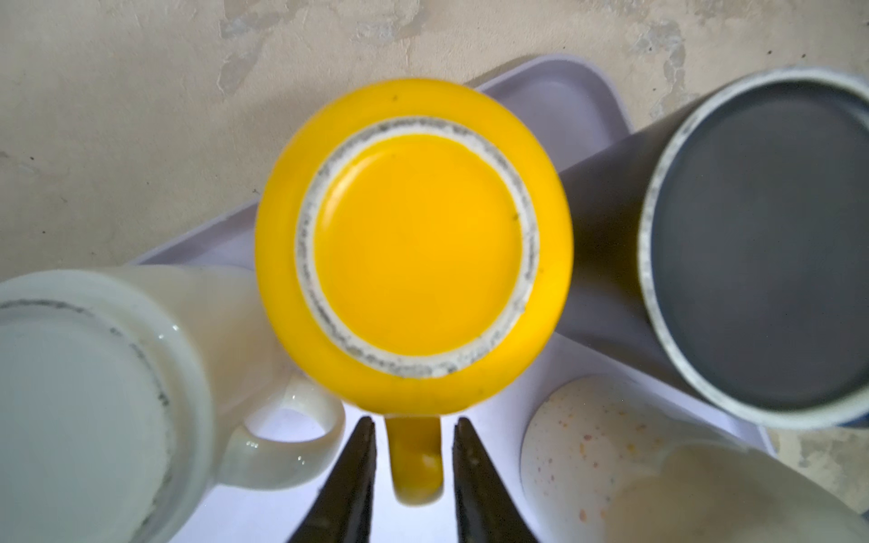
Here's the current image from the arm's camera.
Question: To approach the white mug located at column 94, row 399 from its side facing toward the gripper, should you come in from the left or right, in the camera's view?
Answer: right

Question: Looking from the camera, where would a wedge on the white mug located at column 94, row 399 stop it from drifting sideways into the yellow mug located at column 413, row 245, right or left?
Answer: right

